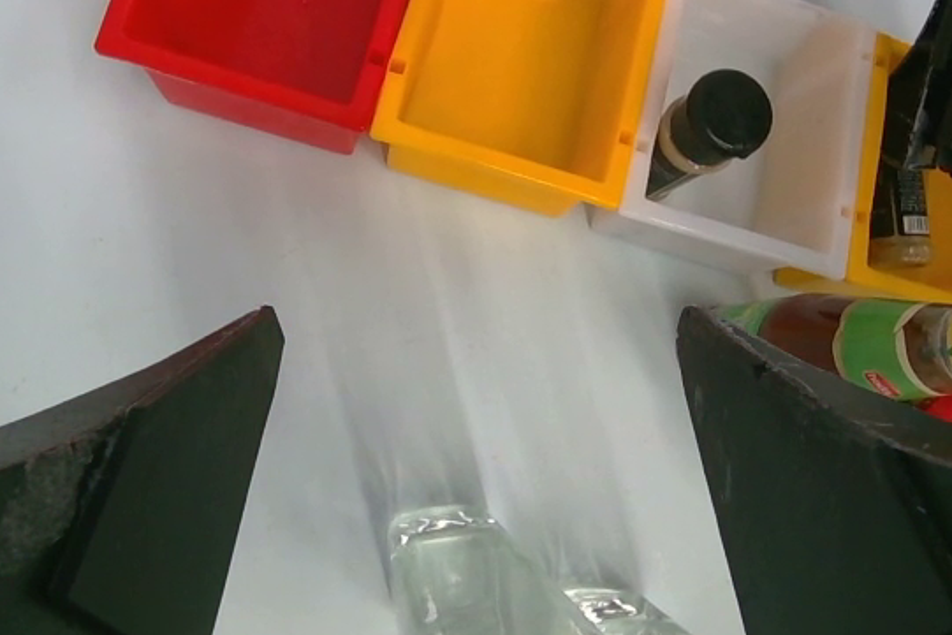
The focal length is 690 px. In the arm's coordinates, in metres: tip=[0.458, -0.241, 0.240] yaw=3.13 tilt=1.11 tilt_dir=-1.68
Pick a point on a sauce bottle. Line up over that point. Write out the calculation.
Sauce bottle: at (898, 349)
Where the gripper would land: (400, 370)
Offset right in the picture ≈ 0.169 m
Offset up in the picture ≈ 0.001 m
Picture right, in the arm's axes = (cos(yaw), sin(yaw)) = (cos(3.13), sin(3.13)) = (-1.000, 0.012)
Picture up, in the arm's axes = (-sin(yaw), cos(yaw)) = (-0.012, -1.000)
Move = offset right * picture right + offset up * picture up = 0.169 * (-1.000, 0.012) + 0.001 * (-0.012, -1.000) = (-0.169, 0.001) m
New position = tip + move = (0.458, -0.241) + (-0.169, 0.001) = (0.289, -0.240) m
Distance to move = sqrt((-0.169)^2 + 0.001^2) = 0.169 m
Already lined up (within 0.02 m)? 0.169 >= 0.02, so no
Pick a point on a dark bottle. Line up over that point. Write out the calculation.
Dark bottle: at (718, 124)
Where the gripper would land: (400, 370)
Offset right in the picture ≈ 0.130 m
Offset up in the picture ≈ 0.103 m
Picture right, in the arm's axes = (cos(yaw), sin(yaw)) = (cos(3.13), sin(3.13)) = (-1.000, 0.012)
Picture up, in the arm's axes = (-sin(yaw), cos(yaw)) = (-0.012, -1.000)
Move = offset right * picture right + offset up * picture up = 0.130 * (-1.000, 0.012) + 0.103 * (-0.012, -1.000) = (-0.131, -0.101) m
New position = tip + move = (0.458, -0.241) + (-0.131, -0.101) = (0.327, -0.342) m
Distance to move = sqrt((-0.131)^2 + (-0.101)^2) = 0.165 m
Already lined up (within 0.02 m)? 0.165 >= 0.02, so no
